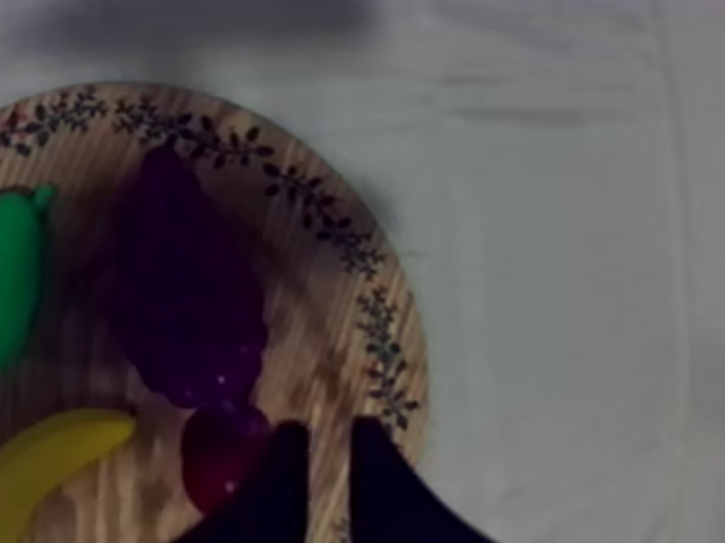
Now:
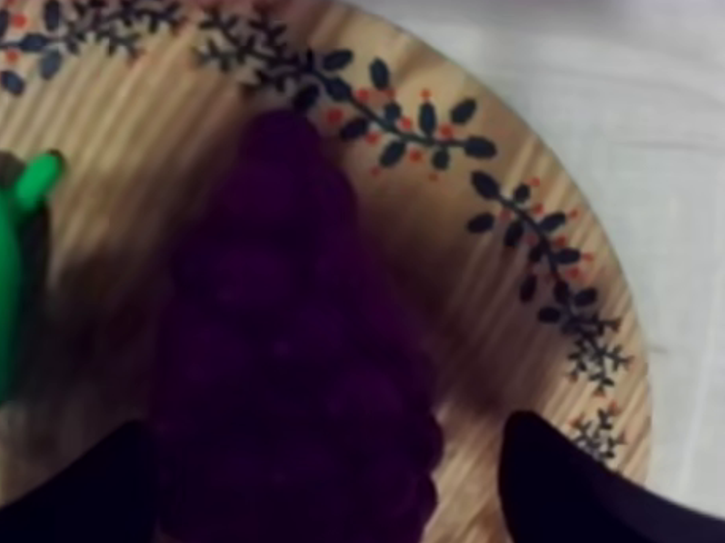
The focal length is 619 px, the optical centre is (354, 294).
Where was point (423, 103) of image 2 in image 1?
[231, 133]
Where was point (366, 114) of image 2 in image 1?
[202, 144]
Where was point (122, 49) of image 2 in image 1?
[78, 127]
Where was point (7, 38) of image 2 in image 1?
[18, 127]
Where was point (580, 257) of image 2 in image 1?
[335, 200]
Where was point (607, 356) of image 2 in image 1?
[367, 256]
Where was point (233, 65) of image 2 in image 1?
[134, 129]
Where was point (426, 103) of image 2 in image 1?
[232, 133]
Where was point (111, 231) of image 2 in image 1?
[83, 221]
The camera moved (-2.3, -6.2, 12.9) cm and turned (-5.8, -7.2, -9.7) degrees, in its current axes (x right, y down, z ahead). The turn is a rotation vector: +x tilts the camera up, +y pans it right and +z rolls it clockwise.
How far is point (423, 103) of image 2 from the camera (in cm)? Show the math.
Match in image 1: (231, 133)
Lens distortion: too large to triangulate
Depth ≈ 14.0 cm
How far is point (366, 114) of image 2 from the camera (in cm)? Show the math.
Match in image 1: (202, 144)
Lens distortion: too large to triangulate
Depth ≈ 13.9 cm
